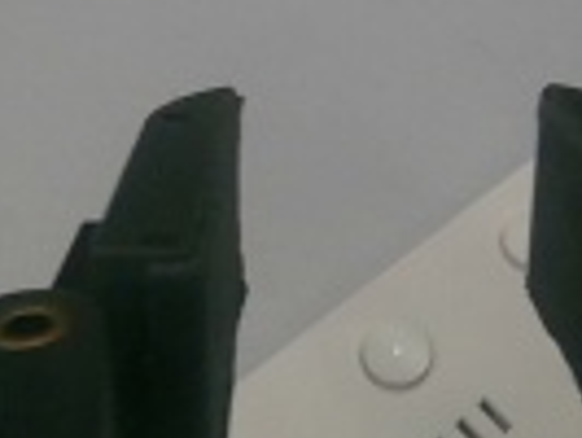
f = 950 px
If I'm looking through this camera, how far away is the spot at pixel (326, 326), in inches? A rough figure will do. 8 in
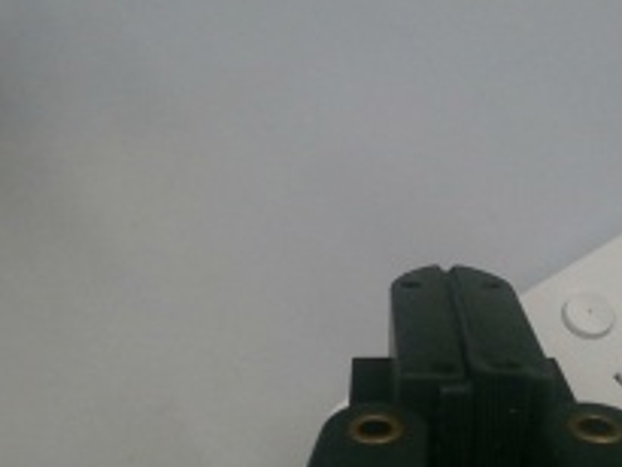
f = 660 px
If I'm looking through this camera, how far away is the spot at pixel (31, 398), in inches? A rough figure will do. 9 in
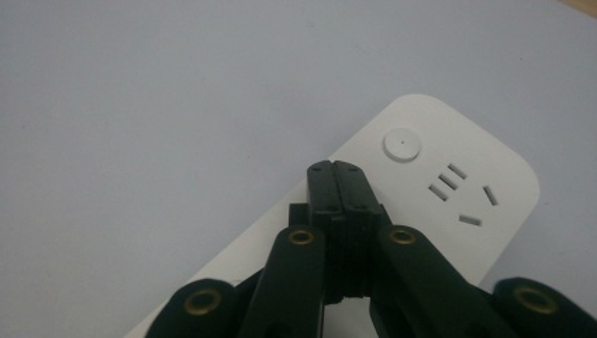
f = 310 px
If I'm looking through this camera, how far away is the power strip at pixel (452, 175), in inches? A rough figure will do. 5 in
